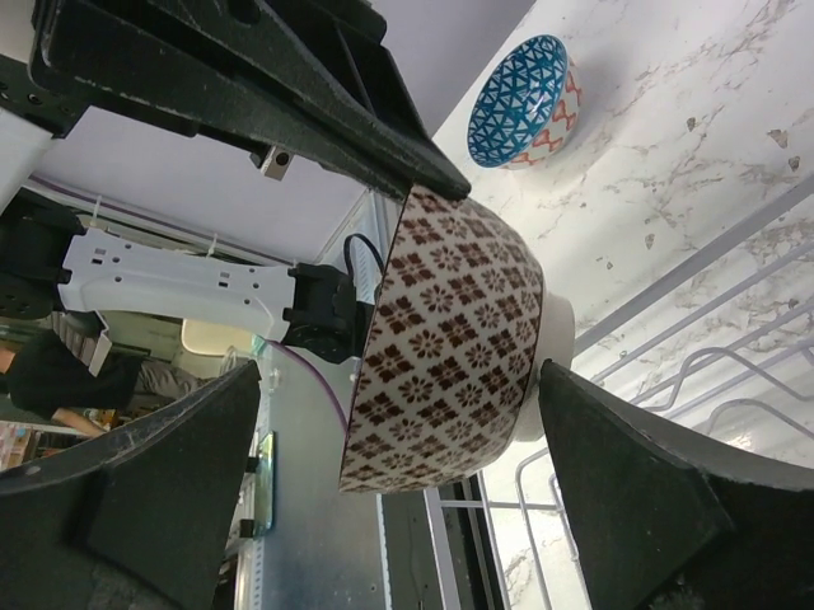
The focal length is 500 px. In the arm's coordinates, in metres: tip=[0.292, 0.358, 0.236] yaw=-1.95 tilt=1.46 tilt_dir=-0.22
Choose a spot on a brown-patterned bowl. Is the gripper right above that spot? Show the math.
Brown-patterned bowl: at (467, 324)
Where the gripper would land: (738, 463)
Gap right in the picture ≈ 0.030 m, ignoring height (the point only appears left of the landing spot because of the viewpoint)
Gap up in the picture ≈ 0.006 m
Picture right, in the arm's axes = (cos(yaw), sin(yaw)) = (cos(-1.95), sin(-1.95)) = (-0.370, -0.929)
Picture up, in the arm's axes = (-sin(yaw), cos(yaw)) = (0.929, -0.370)
Move = gap right × picture right + gap up × picture up = 0.030 × (-0.370, -0.929) + 0.006 × (0.929, -0.370) = (-0.006, -0.030) m
Target = tip + move = (0.292, 0.358) + (-0.006, -0.030) = (0.286, 0.328) m
Length of the move = √((-0.006)² + (-0.030)²) = 0.031 m
Lined up (within 0.02 m)? 0.031 ≥ 0.02, so no
